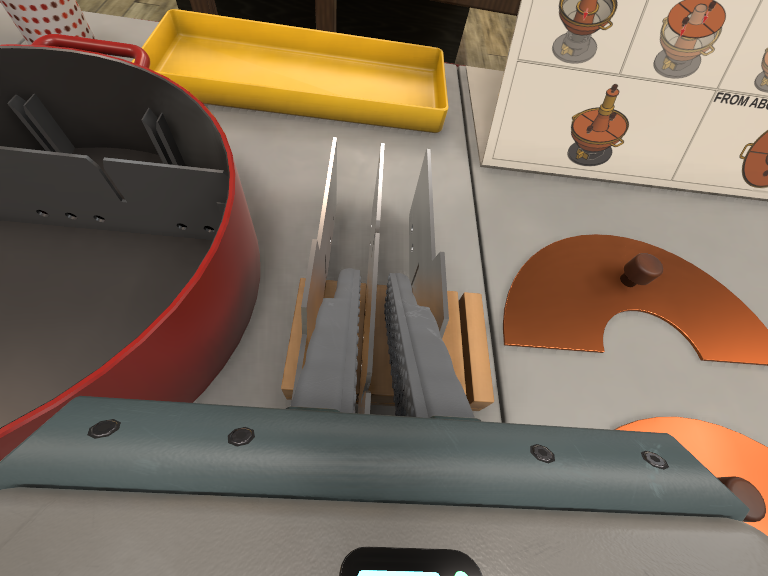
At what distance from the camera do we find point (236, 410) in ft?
0.242

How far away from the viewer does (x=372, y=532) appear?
53 millimetres

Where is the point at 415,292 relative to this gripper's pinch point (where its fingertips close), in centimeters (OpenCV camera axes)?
(2.9, 0.2, 5.2)

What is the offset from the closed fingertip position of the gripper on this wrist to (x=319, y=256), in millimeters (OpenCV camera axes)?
(-31, -20, 2)

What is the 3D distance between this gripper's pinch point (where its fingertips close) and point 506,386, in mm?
133

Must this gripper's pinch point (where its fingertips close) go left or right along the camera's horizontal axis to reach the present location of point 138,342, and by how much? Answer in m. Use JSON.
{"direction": "left", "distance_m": 0.103}

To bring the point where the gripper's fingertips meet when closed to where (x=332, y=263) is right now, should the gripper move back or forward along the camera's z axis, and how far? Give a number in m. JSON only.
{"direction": "forward", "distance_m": 0.095}

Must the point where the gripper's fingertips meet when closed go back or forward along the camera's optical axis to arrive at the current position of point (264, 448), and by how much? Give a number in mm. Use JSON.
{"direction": "back", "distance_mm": 143}

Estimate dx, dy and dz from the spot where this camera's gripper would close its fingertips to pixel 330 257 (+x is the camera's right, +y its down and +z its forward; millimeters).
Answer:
(-38, -27, 97)

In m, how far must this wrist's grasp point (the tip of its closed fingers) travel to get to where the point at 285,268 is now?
0.115

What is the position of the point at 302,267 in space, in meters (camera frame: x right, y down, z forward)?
(-0.067, -0.017, 0.297)

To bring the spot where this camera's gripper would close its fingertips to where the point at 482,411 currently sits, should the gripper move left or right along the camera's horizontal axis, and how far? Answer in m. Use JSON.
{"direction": "right", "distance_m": 0.076}

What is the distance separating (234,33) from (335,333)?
46.9cm

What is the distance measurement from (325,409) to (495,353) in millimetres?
217

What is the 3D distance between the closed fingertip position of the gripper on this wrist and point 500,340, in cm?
13.1

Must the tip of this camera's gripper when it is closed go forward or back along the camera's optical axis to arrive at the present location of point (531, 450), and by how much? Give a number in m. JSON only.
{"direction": "back", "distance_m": 0.135}

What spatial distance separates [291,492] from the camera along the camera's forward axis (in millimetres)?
59

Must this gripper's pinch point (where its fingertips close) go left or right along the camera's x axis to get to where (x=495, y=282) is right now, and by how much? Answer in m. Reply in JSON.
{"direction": "right", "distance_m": 0.102}

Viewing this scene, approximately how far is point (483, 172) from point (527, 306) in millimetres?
160

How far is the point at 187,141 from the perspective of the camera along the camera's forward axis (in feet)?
0.991
